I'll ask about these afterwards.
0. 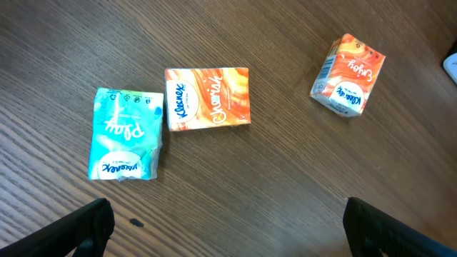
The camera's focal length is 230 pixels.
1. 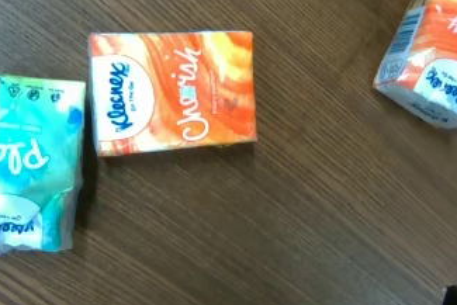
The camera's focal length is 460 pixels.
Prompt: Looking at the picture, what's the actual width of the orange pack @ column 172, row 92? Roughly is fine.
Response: ~2 inches

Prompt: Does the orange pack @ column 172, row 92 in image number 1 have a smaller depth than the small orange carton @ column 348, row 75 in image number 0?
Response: yes

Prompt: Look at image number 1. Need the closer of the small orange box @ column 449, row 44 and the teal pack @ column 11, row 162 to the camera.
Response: the teal pack

